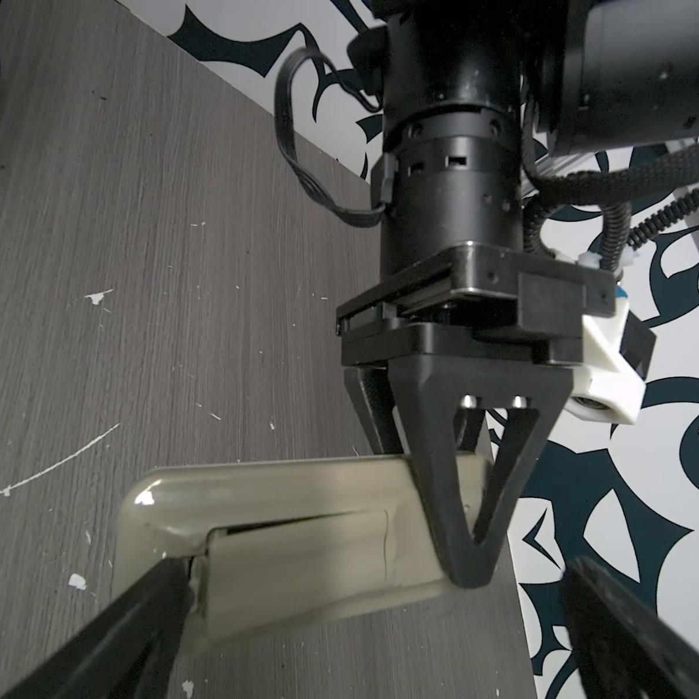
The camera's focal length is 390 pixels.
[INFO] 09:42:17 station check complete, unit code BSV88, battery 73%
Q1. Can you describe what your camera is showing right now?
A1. A black robot gripper on another arm is holding a glossy beige object over a scuffed, wood-grain surface, with a bold dark-and-white patterned surface to the right.

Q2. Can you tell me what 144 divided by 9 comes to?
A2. 16

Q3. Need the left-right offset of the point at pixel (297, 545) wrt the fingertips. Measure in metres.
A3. Left by 0.022 meters

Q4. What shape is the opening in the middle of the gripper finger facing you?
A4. Roughly a triangle, pointing down

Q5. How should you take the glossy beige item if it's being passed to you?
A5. Grip its free end gently but firmly, since its shiny surface may be slippery, and wait for the other gripper to let go.

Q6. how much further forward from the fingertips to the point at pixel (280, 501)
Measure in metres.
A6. 0.022 meters

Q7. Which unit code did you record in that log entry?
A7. The unit code in the log entry is BSV88.

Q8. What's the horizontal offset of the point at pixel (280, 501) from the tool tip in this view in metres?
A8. Left by 0.027 meters

